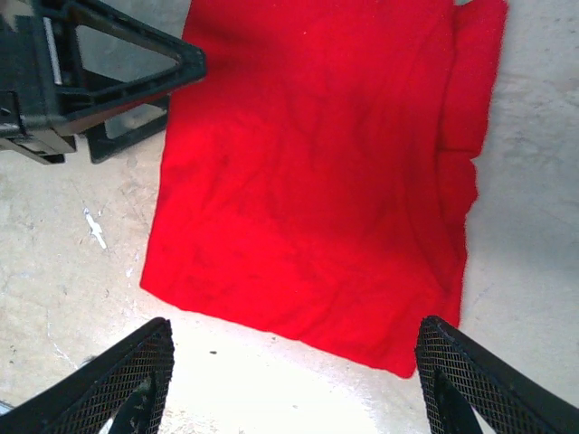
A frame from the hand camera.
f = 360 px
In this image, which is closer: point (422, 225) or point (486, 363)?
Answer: It's point (486, 363).
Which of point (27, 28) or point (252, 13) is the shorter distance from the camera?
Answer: Point (27, 28), by the look of it.
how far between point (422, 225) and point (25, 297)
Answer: About 312 millimeters apart.
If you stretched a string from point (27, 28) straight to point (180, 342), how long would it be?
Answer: ~206 millimeters
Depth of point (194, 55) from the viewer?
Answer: 187 millimeters or so.
